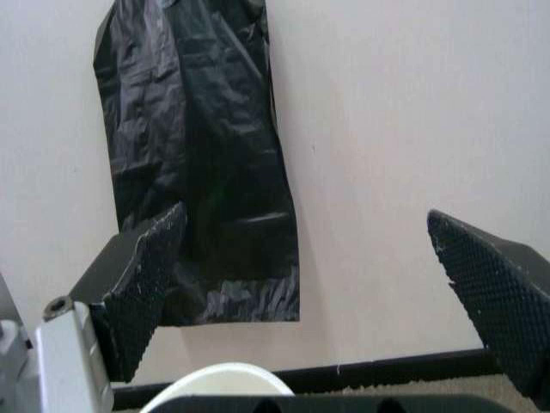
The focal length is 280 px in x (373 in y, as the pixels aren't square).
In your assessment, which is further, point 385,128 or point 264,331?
point 264,331

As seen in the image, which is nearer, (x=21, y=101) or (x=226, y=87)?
(x=226, y=87)

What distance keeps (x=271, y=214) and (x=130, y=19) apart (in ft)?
1.11

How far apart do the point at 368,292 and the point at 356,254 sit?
2.83 inches

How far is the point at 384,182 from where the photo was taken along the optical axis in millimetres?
522

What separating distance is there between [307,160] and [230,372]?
30.3 centimetres

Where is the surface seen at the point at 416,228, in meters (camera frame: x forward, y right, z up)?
(0.538, 0.276, -0.031)

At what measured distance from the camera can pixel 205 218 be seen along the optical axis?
18.67 inches

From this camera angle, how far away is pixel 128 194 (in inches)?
19.48

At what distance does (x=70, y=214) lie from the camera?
0.61 meters

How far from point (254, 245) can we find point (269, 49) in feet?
0.84

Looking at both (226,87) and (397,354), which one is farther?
(397,354)

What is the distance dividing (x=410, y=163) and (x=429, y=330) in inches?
11.11

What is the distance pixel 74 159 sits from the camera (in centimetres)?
57.5

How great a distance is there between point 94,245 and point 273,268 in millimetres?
435

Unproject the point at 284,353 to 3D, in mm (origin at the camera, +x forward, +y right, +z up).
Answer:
(647, 23, -255)

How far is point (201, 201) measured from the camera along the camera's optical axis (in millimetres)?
471

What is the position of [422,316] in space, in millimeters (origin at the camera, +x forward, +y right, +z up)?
(584, 313, -173)

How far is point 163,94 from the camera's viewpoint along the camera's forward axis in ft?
1.49

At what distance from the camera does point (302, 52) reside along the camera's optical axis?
48.2 centimetres

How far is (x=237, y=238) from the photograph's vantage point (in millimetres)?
469
